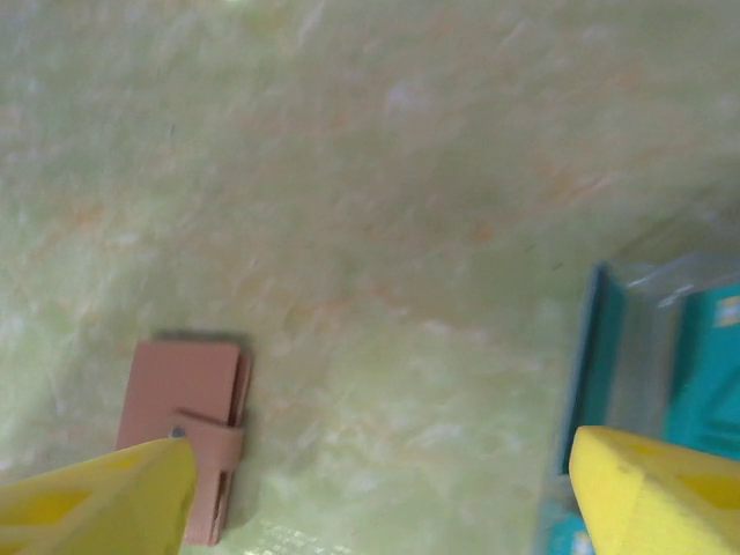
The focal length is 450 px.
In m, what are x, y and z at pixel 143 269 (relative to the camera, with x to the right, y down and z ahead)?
(-0.159, -0.006, 0.310)

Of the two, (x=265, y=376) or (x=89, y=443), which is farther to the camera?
(x=89, y=443)

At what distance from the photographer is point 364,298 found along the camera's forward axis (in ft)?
0.85

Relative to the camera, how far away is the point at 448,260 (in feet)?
0.82

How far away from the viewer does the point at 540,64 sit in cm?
26.5

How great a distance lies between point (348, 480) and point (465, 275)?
0.12m

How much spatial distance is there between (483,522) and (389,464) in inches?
2.06

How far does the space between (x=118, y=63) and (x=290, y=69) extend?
0.17 metres

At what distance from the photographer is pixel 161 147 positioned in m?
0.34

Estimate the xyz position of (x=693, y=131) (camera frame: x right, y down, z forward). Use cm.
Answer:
(16.6, -7.6, 23.1)

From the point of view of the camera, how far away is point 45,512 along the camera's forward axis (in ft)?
0.23

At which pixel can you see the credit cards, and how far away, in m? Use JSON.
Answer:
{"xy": [681, 359], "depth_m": 0.182}

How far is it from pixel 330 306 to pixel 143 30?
304 millimetres

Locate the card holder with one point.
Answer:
[185, 430]

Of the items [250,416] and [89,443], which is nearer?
[250,416]

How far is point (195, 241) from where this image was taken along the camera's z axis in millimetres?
304

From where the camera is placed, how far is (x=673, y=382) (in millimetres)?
184

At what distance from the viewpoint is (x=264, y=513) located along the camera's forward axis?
0.798 feet

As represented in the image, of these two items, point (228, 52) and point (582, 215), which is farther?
point (228, 52)
